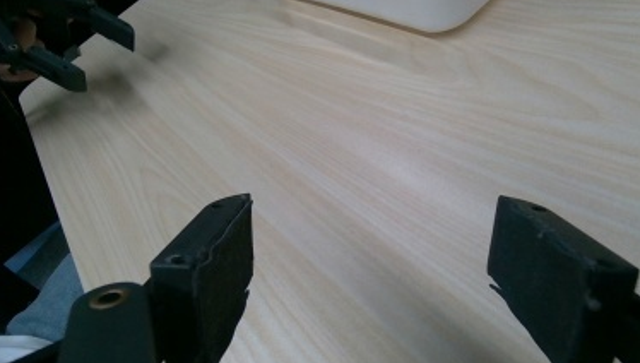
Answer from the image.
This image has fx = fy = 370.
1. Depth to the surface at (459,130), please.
186 millimeters.
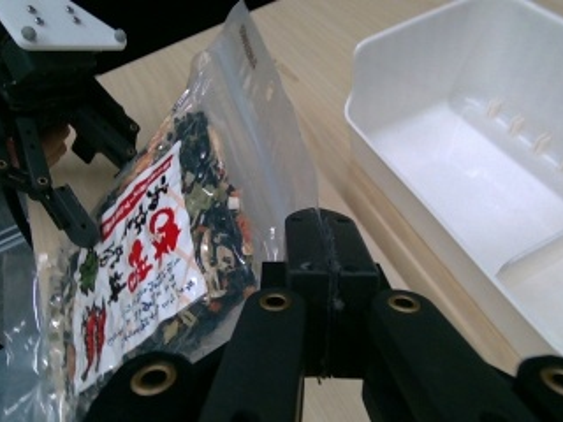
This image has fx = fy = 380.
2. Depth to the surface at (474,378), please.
53 millimeters.
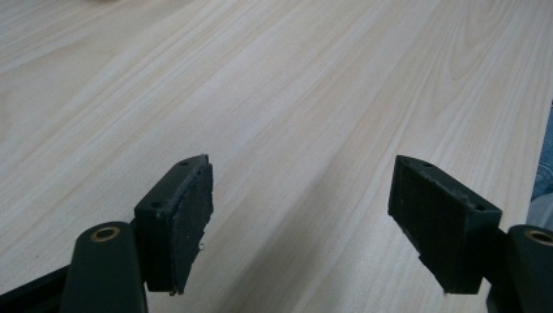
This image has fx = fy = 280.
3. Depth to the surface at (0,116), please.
133 millimeters.
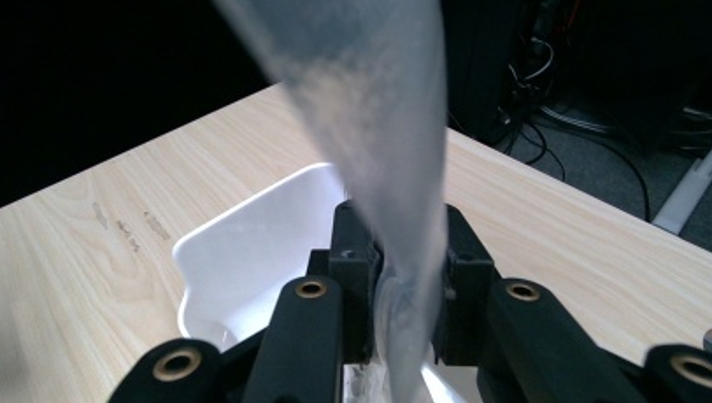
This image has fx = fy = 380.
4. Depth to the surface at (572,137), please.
1537 millimeters.
